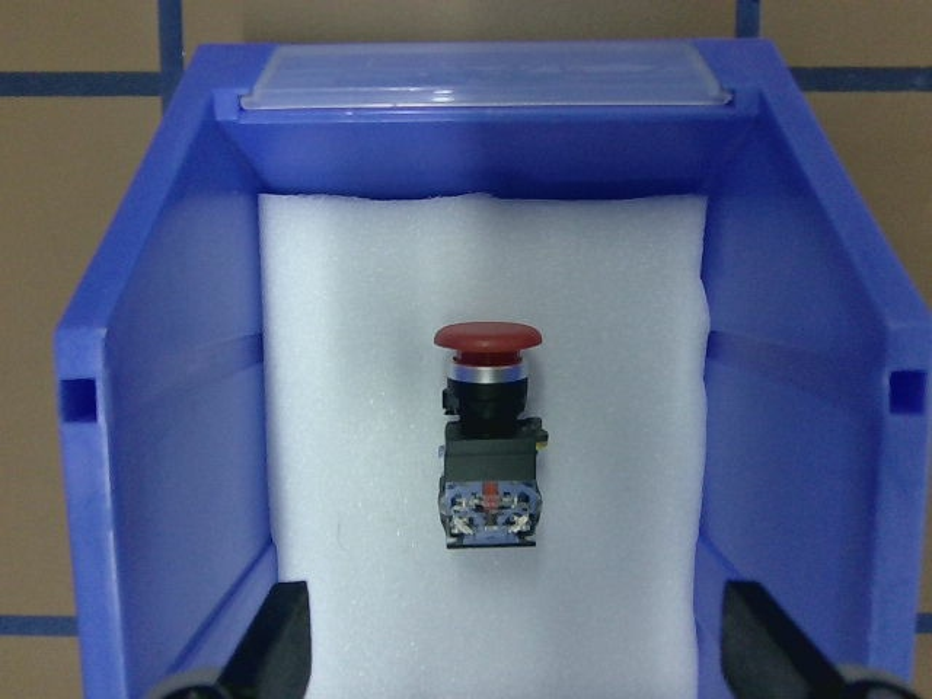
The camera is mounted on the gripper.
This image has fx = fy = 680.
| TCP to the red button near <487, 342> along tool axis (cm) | 7.4 |
